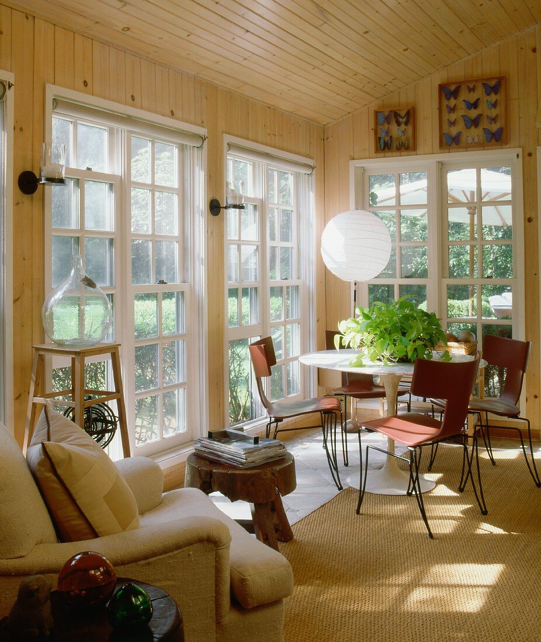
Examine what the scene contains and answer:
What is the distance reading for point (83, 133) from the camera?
3521 millimetres

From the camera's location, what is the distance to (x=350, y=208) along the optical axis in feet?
18.6

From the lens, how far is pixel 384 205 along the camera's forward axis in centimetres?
567

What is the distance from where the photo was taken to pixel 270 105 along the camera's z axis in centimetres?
498

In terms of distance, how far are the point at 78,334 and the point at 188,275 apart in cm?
142

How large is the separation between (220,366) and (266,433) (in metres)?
0.78

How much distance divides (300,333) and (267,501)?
10.0ft

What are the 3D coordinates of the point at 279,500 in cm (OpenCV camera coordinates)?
(4, 83, 292)

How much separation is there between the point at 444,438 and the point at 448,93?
3225mm

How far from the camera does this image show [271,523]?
2.81 meters

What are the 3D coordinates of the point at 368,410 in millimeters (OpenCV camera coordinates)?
(884, 805, 5719)

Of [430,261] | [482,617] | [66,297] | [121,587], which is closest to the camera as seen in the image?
[121,587]

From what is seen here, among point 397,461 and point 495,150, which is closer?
point 397,461

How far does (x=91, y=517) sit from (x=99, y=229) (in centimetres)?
219

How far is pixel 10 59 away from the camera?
2990 millimetres

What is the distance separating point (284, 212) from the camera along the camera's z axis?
5.45 metres

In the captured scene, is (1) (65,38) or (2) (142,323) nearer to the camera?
(1) (65,38)

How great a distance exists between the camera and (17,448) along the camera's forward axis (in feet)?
6.09

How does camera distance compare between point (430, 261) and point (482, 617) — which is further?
point (430, 261)

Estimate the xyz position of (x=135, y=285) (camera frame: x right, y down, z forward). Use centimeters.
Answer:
(-82, -22, 387)

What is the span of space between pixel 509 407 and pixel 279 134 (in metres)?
2.75

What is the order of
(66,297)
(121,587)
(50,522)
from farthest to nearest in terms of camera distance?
(66,297) > (50,522) > (121,587)

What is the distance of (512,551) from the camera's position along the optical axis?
3035mm
